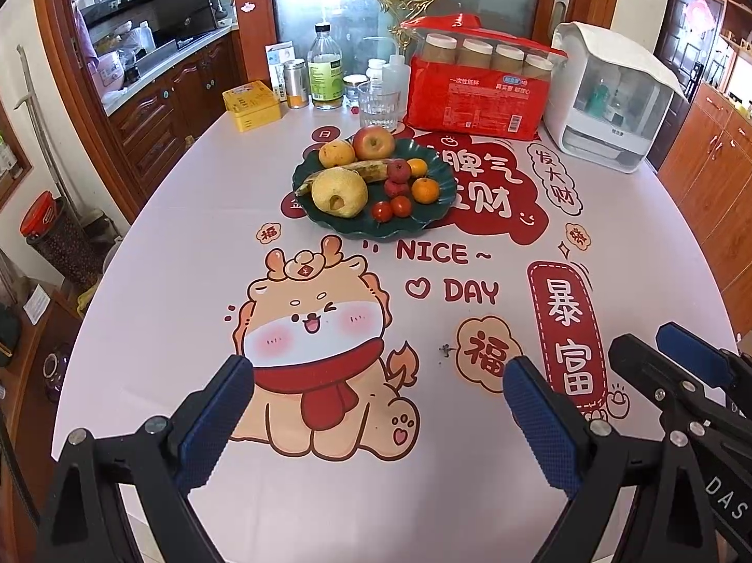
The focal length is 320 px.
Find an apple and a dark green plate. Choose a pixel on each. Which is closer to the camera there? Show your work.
Apple: at (372, 141), depth ≈ 46.3 cm
Dark green plate: at (363, 225), depth ≈ 41.5 cm
Compare the depths: 41.5 < 46.3
Closer: dark green plate
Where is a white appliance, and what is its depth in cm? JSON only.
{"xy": [611, 94], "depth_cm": 44.1}
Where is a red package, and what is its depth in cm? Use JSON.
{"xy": [458, 99], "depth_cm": 51.1}
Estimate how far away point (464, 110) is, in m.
0.531
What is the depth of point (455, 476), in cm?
25.1
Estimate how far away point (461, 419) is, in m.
0.284
